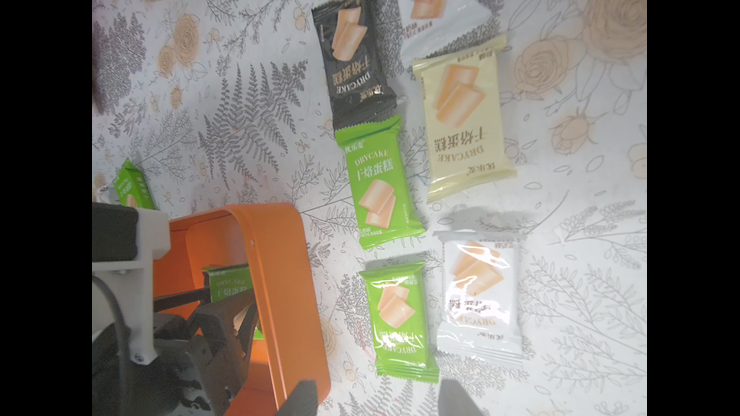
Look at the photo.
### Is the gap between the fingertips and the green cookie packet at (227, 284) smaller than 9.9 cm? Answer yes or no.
no

